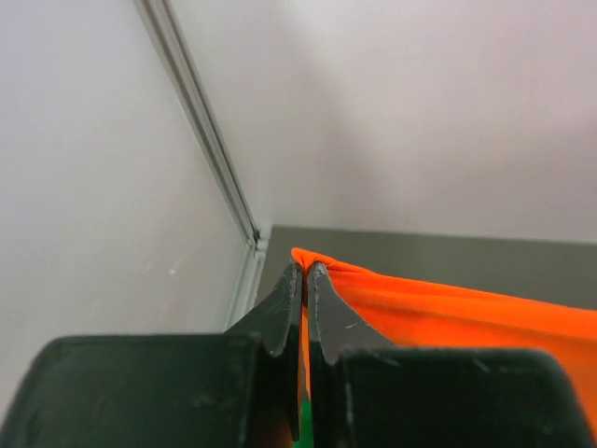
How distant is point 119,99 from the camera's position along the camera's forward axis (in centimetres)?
41.8

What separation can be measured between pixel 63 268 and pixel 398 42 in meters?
0.46

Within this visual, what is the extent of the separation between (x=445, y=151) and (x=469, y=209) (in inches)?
6.31

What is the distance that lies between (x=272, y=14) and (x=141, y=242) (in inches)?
13.12

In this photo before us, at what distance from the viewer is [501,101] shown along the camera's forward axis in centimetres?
49.1

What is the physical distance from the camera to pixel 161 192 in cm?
51.4

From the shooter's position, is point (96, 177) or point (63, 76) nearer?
point (63, 76)

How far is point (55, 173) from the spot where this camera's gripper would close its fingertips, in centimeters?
31.5

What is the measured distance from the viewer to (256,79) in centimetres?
52.4

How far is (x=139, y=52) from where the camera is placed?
0.44 metres

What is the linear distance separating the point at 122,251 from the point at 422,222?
0.55 meters

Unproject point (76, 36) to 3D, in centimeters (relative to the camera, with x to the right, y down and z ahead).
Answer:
(-22.4, -18.5, 35.6)

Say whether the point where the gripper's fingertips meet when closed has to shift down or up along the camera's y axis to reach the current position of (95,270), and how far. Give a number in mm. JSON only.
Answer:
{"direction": "down", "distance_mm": 32}

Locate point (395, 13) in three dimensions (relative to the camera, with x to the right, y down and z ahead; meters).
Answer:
(0.108, -0.246, 0.422)

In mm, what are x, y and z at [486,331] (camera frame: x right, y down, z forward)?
(84, 49, 166)

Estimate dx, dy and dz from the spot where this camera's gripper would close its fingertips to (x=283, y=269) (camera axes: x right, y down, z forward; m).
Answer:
(-0.043, 0.073, 0.605)

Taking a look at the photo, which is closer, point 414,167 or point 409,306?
point 409,306

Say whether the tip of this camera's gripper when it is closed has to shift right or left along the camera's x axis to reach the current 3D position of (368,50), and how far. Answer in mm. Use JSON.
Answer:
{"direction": "right", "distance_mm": 83}

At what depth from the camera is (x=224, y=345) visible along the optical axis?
0.111ft

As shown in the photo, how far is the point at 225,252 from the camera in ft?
2.42

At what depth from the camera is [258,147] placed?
0.64m

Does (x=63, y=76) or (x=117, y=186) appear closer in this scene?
(x=63, y=76)

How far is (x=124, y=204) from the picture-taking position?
1.444 feet

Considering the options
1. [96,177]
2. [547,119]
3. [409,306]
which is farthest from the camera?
[547,119]

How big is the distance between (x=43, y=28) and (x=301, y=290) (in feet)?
1.21

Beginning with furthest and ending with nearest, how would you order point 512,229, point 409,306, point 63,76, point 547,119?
1. point 512,229
2. point 547,119
3. point 63,76
4. point 409,306

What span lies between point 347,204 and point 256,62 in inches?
12.96
